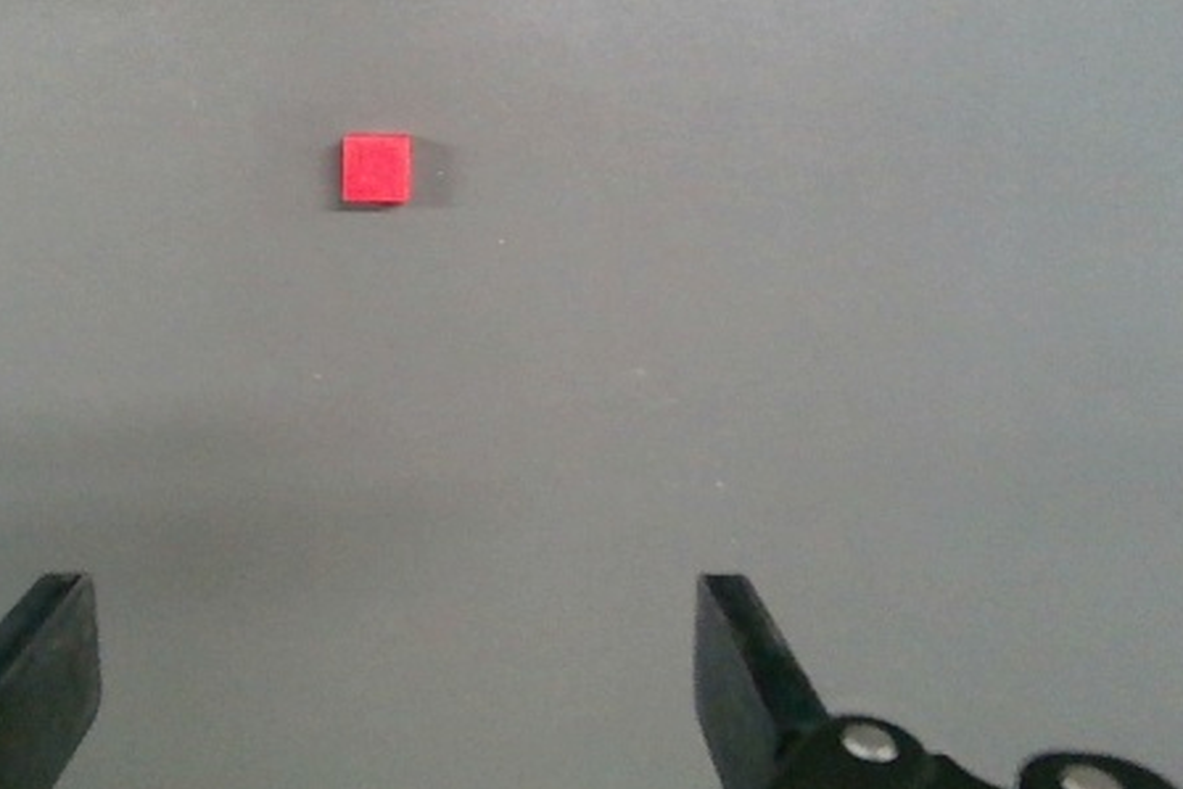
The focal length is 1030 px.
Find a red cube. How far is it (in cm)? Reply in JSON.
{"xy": [373, 157], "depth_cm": 57.1}
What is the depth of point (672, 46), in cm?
58.2
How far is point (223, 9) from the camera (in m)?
0.57
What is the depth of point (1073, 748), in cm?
63.7
